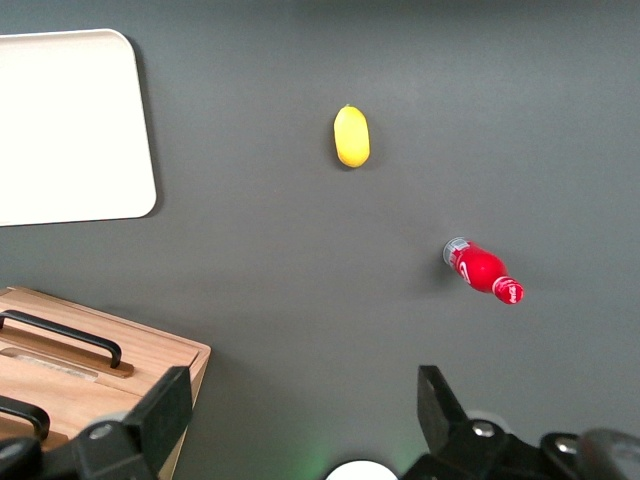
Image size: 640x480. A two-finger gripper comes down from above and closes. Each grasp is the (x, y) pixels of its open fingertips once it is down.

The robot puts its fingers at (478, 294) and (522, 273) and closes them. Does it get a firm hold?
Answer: Yes

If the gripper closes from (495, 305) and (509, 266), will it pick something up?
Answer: Yes

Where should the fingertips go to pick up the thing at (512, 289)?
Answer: [[475, 293], [523, 269]]

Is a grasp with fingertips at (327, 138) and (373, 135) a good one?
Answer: Yes

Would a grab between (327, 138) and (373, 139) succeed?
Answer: Yes

